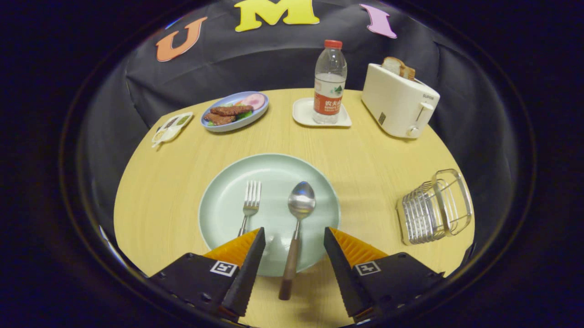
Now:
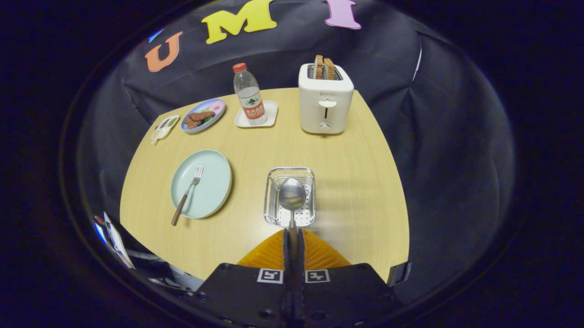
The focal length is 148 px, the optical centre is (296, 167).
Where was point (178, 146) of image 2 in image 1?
[198, 149]
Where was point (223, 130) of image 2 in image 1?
[277, 130]
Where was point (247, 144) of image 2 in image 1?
[327, 147]
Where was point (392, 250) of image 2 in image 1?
[464, 239]
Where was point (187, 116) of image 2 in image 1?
[209, 111]
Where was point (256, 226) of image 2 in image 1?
hidden
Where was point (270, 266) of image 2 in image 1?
on the gripper
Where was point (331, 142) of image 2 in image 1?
[414, 148]
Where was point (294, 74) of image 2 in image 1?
hidden
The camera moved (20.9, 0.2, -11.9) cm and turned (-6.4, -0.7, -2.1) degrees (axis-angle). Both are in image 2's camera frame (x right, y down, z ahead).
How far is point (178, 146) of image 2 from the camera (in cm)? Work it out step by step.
Match in image 1: (198, 149)
Lens distortion: too large to triangulate
Depth by eye ~ 41.8 cm
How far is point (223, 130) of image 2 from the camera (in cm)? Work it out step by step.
Match in image 1: (277, 130)
Lens distortion: too large to triangulate
Depth by eye ~ 43.9 cm
